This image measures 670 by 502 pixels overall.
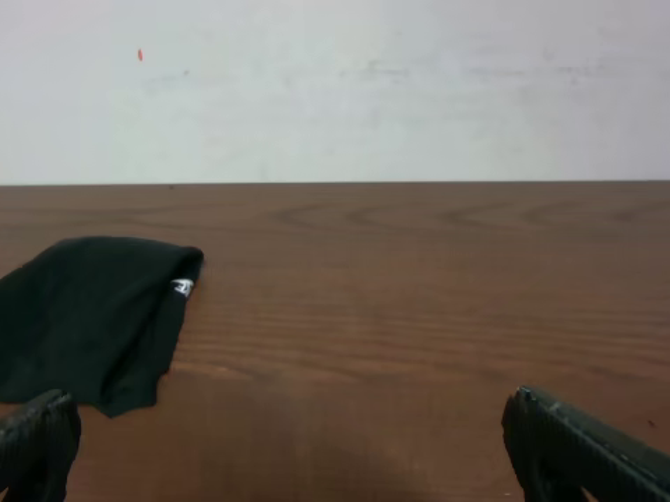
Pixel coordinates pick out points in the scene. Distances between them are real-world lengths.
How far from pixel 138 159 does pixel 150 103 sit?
7.9 centimetres

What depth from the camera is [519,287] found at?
0.423 metres

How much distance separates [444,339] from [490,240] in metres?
0.176

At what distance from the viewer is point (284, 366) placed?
33.0 cm

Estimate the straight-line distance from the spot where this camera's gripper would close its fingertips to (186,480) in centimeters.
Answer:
20.0

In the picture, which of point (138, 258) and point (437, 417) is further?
point (138, 258)

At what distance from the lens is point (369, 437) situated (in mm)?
283

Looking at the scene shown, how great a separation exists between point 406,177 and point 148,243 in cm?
35.5

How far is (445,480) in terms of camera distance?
0.261 m

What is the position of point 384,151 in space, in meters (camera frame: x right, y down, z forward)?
(0.063, -0.130, 0.599)

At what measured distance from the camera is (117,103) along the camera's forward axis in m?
0.549

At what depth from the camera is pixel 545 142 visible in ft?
1.981

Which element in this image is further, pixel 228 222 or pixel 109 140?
pixel 109 140

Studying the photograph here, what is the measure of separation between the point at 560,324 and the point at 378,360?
15.7 cm

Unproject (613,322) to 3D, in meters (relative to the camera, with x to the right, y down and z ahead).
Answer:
(0.223, 0.058, 0.385)

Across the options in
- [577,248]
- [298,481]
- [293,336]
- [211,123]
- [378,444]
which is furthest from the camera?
[211,123]

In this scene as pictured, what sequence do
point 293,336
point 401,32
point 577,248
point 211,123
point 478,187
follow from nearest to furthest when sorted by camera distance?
point 293,336 → point 577,248 → point 401,32 → point 211,123 → point 478,187

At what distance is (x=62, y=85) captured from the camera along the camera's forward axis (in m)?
0.535

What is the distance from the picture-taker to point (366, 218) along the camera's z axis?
1.743ft

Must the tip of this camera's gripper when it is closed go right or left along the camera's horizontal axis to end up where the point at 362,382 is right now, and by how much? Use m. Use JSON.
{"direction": "right", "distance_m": 0.028}

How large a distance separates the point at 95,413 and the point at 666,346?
417 millimetres

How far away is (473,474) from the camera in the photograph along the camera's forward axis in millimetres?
265

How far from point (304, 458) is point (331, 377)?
0.217ft

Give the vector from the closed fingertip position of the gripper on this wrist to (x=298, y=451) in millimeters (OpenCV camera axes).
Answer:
(-13, 87, 177)

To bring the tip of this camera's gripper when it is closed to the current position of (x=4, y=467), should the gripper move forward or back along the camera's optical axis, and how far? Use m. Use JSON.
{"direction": "back", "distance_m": 0.028}

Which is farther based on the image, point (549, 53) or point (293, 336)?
point (549, 53)

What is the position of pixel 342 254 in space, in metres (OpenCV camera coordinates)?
(0.007, 0.004, 0.464)
